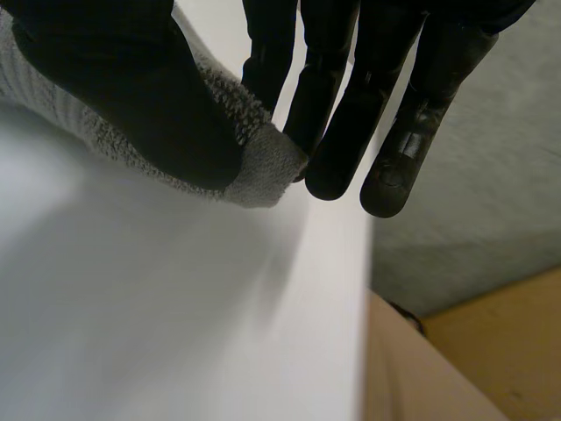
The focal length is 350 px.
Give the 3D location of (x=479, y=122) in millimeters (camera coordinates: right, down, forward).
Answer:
(359, -151, 608)

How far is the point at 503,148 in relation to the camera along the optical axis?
2.032ft

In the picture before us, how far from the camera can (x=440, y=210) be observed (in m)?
0.743

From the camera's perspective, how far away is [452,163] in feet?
2.189

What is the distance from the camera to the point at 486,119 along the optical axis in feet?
1.979

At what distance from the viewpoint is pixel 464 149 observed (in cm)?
64.5

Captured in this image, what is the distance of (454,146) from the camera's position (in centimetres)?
64.7

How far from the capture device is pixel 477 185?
0.679m

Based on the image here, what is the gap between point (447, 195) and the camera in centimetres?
71.1

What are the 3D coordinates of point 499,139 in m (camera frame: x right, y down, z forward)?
(0.397, -0.123, 0.613)

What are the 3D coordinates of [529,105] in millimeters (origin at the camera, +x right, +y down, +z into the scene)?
(419, -169, 567)

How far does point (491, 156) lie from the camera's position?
63.5 centimetres
